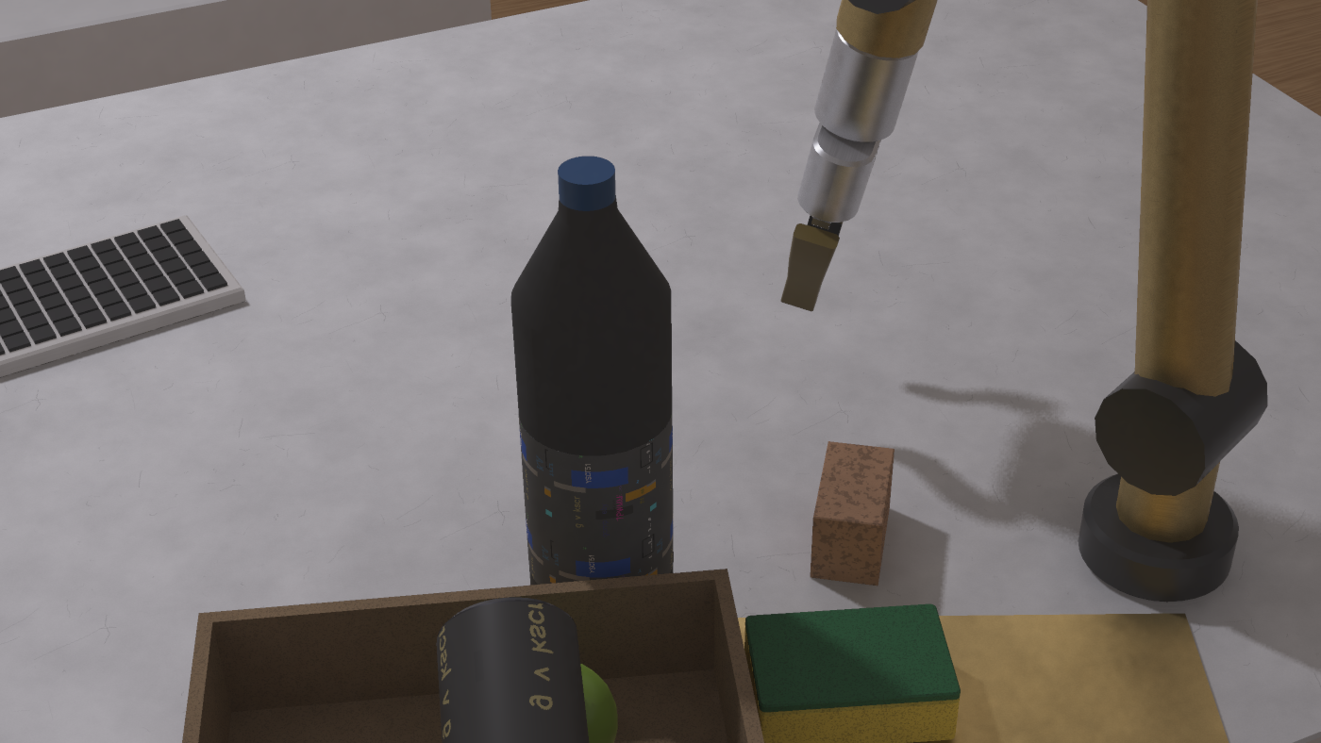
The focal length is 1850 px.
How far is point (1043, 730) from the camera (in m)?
1.06
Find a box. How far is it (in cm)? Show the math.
Location: (851, 513)
Edges: (842, 581), (859, 445)
Apparent span = sqrt((859 - 842)^2 + (581 - 445)^2) = 137 px
Actual span ≈ 9.0 cm
Depth = focal length * actual span / apparent span = 1850 * 9.0 / 137 = 121.5 cm
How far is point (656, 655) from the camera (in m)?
1.09
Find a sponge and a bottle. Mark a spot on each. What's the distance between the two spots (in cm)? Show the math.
Sponge: at (853, 675), depth ≈ 104.2 cm
Bottle: at (594, 390), depth ≈ 99.4 cm
Difference across the image ≈ 21.6 cm
Depth difference = 104.2 - 99.4 = 4.8 cm
Distance = sqrt(difference across the image^2 + depth difference^2) = sqrt(21.6^2 + 4.8^2) = 22.1 cm
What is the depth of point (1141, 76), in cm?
172.0
